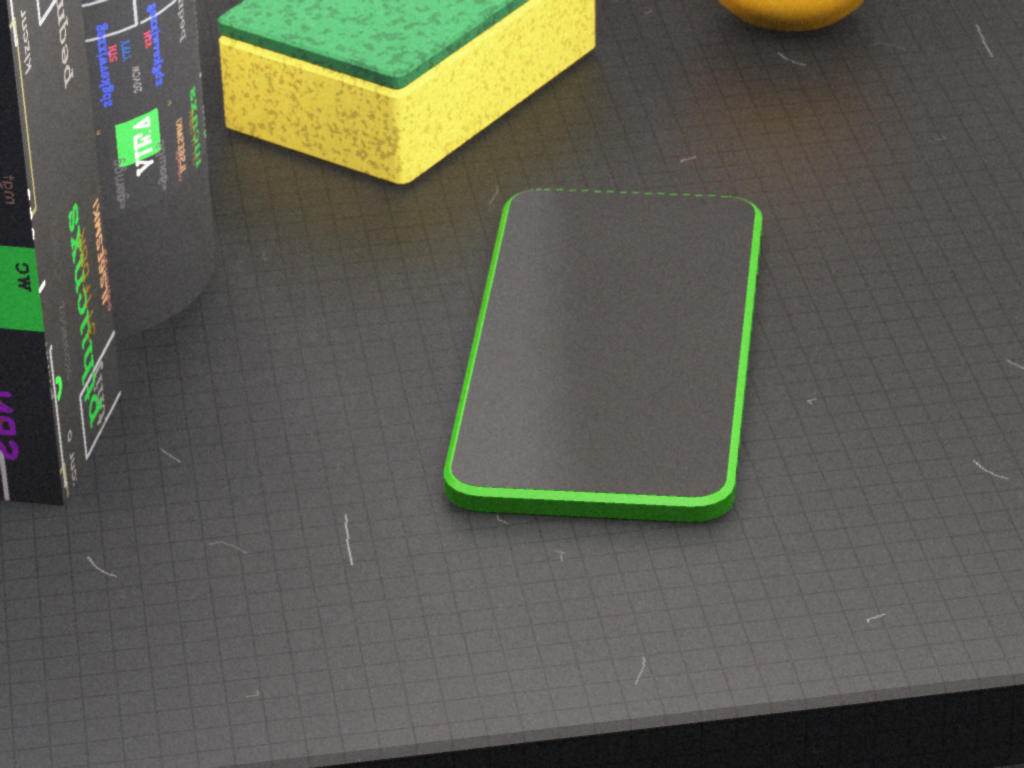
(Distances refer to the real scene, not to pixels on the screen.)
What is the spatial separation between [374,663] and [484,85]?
27.4cm

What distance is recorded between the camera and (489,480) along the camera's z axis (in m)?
0.917

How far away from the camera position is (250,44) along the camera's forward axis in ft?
3.514

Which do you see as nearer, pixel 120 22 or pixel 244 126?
pixel 120 22

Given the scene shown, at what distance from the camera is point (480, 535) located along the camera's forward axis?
91.0 cm

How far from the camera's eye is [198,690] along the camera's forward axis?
85.8cm

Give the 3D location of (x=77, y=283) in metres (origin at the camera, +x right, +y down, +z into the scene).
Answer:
(-0.116, -0.027, 0.919)

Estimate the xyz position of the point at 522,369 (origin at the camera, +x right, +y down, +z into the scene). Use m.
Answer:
(0.003, -0.004, 0.962)

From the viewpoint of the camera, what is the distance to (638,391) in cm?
95.1

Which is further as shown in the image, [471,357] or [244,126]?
[244,126]

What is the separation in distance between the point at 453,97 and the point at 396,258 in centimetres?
6.8

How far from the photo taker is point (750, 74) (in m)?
1.121

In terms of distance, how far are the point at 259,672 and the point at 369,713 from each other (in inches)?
1.30

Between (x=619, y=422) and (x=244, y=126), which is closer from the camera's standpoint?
(x=619, y=422)

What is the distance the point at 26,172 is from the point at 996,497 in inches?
10.64

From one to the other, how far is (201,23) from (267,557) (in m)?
0.307

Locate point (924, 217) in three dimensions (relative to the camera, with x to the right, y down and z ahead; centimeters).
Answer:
(12.5, -5.0, 104.3)

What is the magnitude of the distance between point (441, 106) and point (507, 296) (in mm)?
96

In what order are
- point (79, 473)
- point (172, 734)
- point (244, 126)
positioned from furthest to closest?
point (244, 126), point (79, 473), point (172, 734)

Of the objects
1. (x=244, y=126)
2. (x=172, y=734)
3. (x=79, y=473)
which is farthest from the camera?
(x=244, y=126)

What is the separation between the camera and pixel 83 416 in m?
0.935

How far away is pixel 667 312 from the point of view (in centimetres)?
98.5

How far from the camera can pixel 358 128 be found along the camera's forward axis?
1.060 metres
